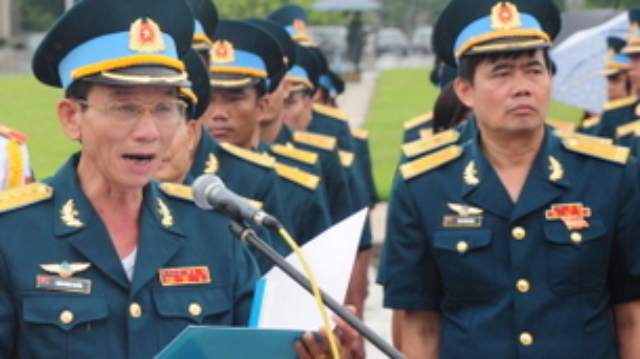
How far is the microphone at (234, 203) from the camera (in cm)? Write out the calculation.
Edge pixels: (199, 175), (276, 230)
Physical size parallel to the image plane ≈ 20.0 cm
Size in the image = √((276 - 199)² + (230 - 175)²) = 95 px
Focal length ≈ 1510 px
Distance from the camera = focal length × physical size / size in the image = 1510 × 20.0 / 95 = 317.9 cm
